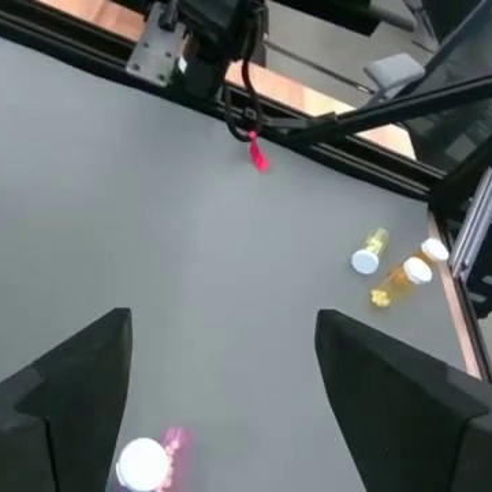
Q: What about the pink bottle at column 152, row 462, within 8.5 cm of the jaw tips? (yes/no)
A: no
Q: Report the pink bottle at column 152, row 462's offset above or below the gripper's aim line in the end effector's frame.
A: down: 13.1 cm
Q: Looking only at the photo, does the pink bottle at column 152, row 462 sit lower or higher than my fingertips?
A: lower
